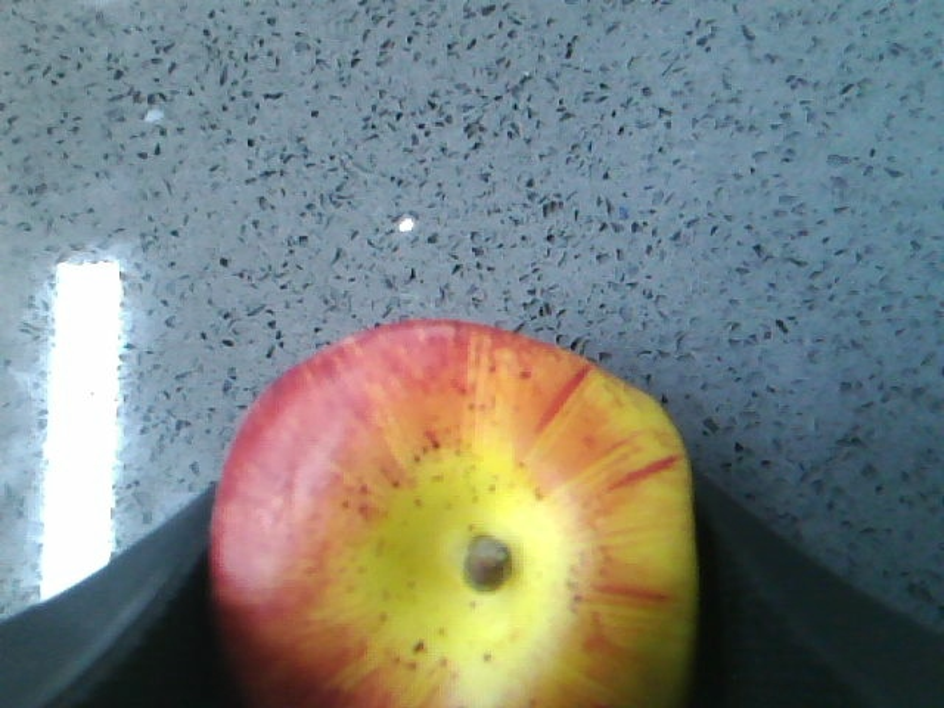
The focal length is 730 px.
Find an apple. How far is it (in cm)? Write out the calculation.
Position in the image: (443, 441)
Endpoints: (214, 514), (692, 514)
Apparent size = 692 − 214 = 478 px
True size ≈ 5.7 cm
Distance from the camera = focal length × true size ÷ apparent size = 730 × 5.7 ÷ 478 = 8.7 cm
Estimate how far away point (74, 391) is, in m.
0.157
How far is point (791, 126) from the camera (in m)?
0.166
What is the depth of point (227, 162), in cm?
16.7
